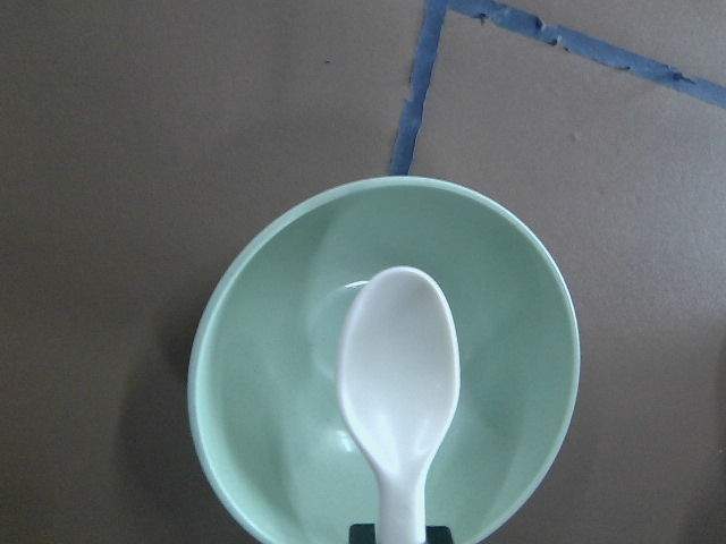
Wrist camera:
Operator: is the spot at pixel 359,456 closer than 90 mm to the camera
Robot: No
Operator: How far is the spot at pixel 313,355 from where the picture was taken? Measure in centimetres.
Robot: Approximately 21.5 cm
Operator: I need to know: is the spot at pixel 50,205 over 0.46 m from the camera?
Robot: No
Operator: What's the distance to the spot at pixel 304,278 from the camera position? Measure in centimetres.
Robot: Approximately 20.4 cm
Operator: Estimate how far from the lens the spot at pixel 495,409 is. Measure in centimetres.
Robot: Approximately 21.2 cm
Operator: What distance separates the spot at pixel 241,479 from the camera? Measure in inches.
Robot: Approximately 6.9 in
